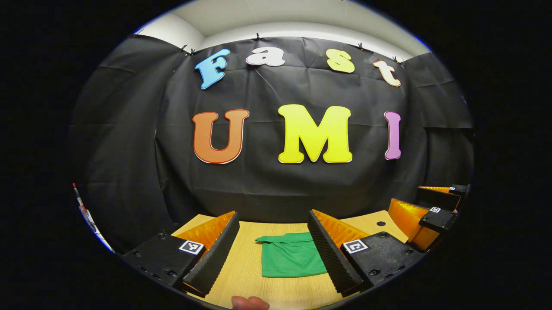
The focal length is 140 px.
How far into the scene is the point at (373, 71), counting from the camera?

52.5 cm.

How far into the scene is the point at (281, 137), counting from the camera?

55.8 cm.

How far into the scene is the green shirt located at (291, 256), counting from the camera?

33.3 cm.

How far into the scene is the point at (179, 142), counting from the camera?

54.8 cm.

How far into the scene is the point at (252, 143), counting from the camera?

56.8 cm.

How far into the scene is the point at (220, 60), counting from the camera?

56.6 cm.

